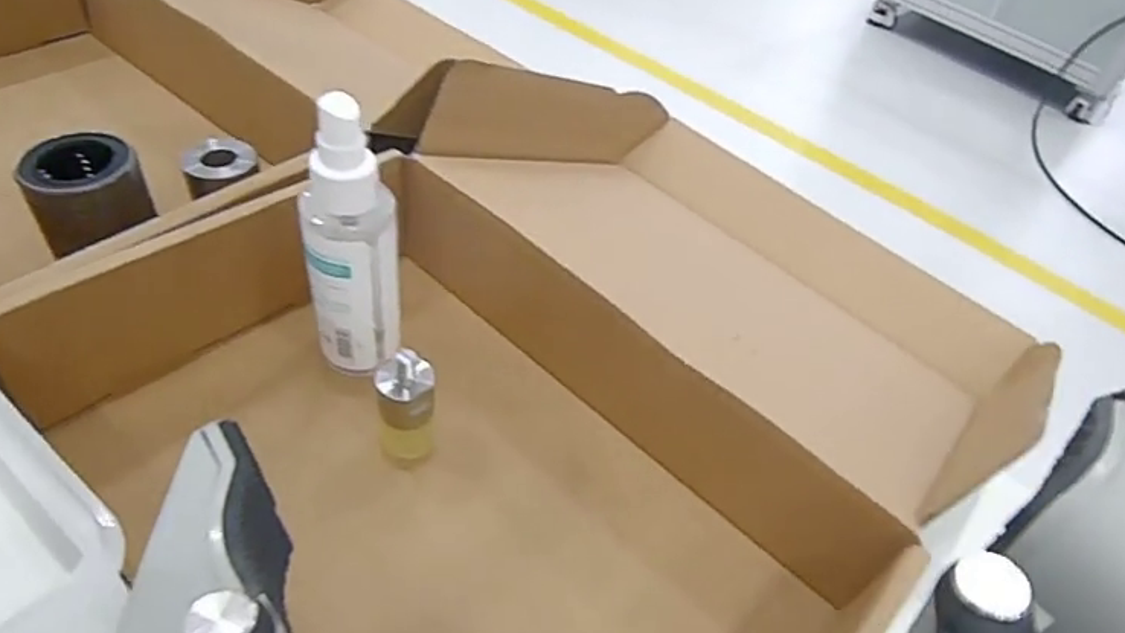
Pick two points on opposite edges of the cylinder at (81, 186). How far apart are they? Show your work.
Physical size ≈ 5.0 cm
Opposite edges: (31, 208), (139, 161)
Size in the image = sqrt((139 - 31)^2 + (208 - 161)^2) = 118 px
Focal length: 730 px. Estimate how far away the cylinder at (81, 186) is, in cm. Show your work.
Depth = focal length * physical size / size in the image = 730 * 5.0 / 118 = 30.9 cm
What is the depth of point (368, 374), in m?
0.369
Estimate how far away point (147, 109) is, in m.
0.474
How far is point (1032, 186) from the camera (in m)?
2.049
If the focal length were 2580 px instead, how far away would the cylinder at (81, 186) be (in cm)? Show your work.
Depth = focal length * physical size / size in the image = 2580 * 5.0 / 118 = 109.3 cm
